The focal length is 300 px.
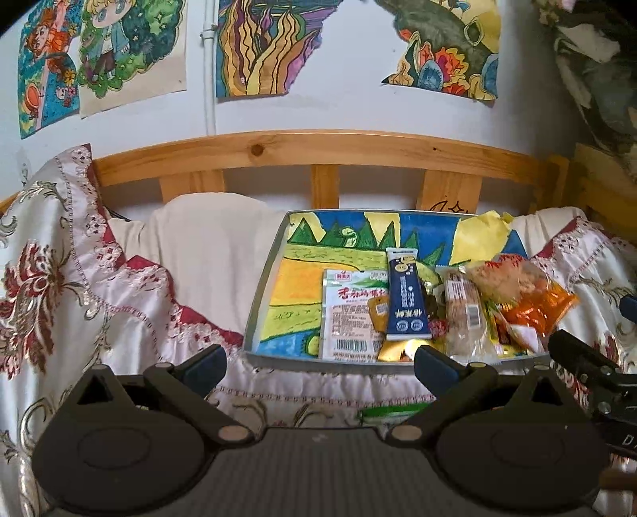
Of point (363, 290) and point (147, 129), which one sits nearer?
point (363, 290)

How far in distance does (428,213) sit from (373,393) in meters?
0.282

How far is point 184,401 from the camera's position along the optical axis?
71mm

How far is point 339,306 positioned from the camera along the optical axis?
0.347 metres

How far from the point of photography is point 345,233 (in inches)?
17.31

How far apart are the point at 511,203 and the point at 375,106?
0.339 meters

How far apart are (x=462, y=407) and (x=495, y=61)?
62.3 centimetres

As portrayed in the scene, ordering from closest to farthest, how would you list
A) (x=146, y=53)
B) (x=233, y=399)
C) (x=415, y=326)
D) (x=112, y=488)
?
(x=112, y=488) → (x=233, y=399) → (x=415, y=326) → (x=146, y=53)

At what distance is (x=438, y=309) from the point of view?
1.095 ft

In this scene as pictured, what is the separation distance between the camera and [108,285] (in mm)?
302

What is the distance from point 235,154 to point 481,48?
0.498 meters

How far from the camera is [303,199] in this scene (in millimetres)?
484

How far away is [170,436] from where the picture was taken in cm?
5.3

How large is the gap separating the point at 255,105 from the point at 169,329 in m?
0.381

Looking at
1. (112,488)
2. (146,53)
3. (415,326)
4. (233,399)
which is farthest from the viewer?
(146,53)

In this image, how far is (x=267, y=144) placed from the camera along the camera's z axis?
0.415 metres

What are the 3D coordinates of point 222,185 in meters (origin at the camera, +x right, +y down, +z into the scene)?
(-0.159, -0.148, 0.445)

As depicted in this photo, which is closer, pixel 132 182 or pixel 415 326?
pixel 415 326

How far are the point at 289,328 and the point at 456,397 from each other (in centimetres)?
27.8

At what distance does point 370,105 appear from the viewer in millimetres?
445

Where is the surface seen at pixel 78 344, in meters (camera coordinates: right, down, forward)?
(-0.279, 0.079, 0.248)

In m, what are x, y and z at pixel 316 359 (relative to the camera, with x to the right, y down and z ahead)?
(-0.004, 0.079, 0.272)
